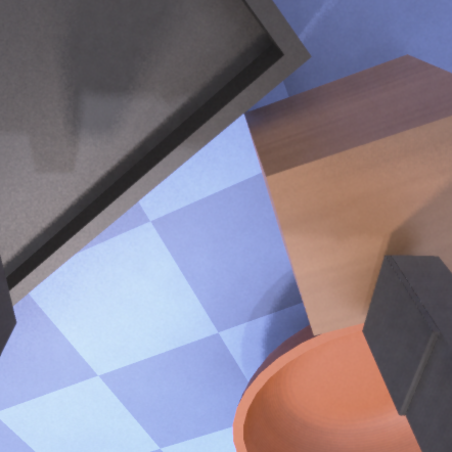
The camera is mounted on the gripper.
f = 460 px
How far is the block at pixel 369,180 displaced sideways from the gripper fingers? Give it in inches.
1.1 inches to the right.
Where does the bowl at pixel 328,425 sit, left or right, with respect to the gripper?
Right.
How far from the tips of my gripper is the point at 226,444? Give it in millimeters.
Approx. 109 millimeters.
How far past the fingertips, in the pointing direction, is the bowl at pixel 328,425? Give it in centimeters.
Approx. 3.3 centimeters.
